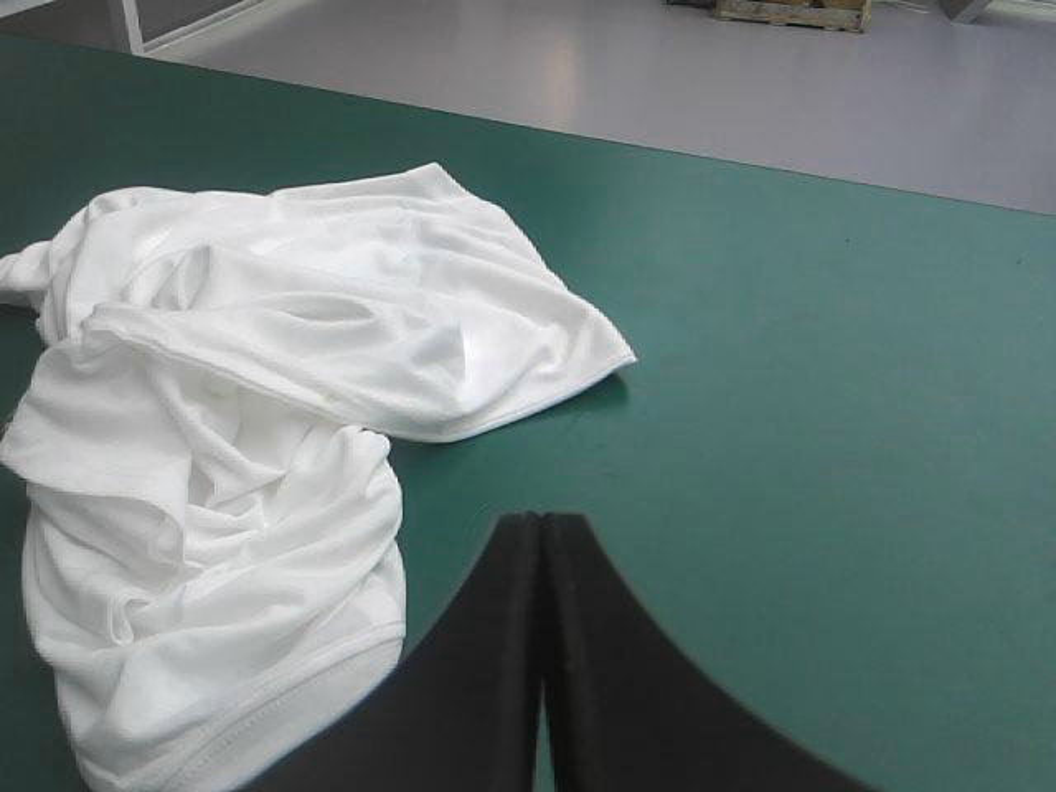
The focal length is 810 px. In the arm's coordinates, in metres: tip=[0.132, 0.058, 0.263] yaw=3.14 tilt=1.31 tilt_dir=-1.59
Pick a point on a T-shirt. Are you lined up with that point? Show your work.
T-shirt: pixel (249, 365)
Going straight down, the gripper lands: below the image
Gap right in the image ≈ -0.115 m
Gap up in the image ≈ 0.207 m
Image right, in the arm's axes = (cos(yaw), sin(yaw)) = (cos(3.14), sin(3.14)) = (-1.000, 0.002)
Image up, in the arm's axes = (-sin(yaw), cos(yaw)) = (-0.002, -1.000)
Move = gap right × image right + gap up × image up = -0.115 × (-1.000, 0.002) + 0.207 × (-0.002, -1.000) = (0.115, -0.207) m
Target = tip + move = (0.132, 0.058) + (0.115, -0.207) = (0.247, -0.149) m
Length of the move = √(0.115² + (-0.207)²) = 0.237 m
Lined up (within 0.02 m)? 0.237 ≥ 0.02, so no
